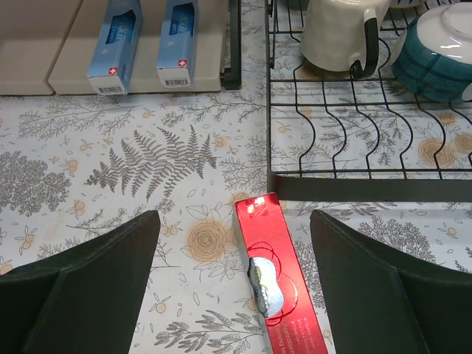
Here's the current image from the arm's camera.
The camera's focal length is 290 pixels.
Q: left/right distance from the fingertips to the cream board at pixel column 68, row 79
A: Left: 22.1 cm.
Q: What's the horizontal offset of the blue carton at pixel column 110, row 69 from the tool tip in this view?
A: Left: 14.4 cm.
Q: left or right of the jaws: the red toothpaste carton at pixel column 282, row 299
A: Right.
